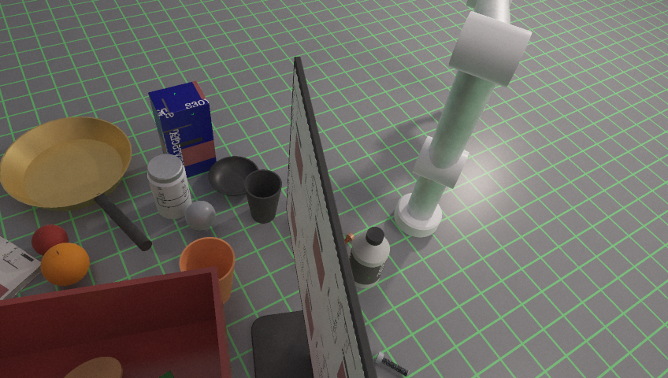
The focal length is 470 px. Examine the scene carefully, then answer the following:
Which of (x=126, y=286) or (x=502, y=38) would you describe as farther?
(x=126, y=286)

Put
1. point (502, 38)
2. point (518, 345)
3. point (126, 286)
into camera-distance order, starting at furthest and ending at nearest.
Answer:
1. point (518, 345)
2. point (126, 286)
3. point (502, 38)

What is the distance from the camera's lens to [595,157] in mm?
1180

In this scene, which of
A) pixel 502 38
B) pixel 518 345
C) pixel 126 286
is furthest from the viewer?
pixel 518 345

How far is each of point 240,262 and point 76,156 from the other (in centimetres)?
43.3

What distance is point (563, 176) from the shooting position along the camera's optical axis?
1.125 meters

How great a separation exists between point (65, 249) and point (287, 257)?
380mm

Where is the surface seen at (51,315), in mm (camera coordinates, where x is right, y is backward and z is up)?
(-401, -675, -180)

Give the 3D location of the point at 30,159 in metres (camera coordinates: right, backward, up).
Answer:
(-0.624, -0.976, 0.061)

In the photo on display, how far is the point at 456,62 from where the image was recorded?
0.599m

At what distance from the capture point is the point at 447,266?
937mm

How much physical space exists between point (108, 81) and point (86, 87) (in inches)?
2.03

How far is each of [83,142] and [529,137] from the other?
104.8 centimetres

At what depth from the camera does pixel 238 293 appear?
854 mm

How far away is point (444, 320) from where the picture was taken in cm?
86.6

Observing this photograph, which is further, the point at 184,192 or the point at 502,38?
the point at 184,192

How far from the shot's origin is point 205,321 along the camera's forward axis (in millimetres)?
812

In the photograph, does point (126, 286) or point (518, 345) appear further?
point (518, 345)

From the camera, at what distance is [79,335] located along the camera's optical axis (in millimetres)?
742

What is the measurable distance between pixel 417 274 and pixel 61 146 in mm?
790

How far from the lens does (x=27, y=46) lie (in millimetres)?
1202

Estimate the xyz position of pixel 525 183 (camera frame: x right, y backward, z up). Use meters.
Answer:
(0.442, -1.097, 0.012)

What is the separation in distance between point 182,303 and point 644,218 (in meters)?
1.001
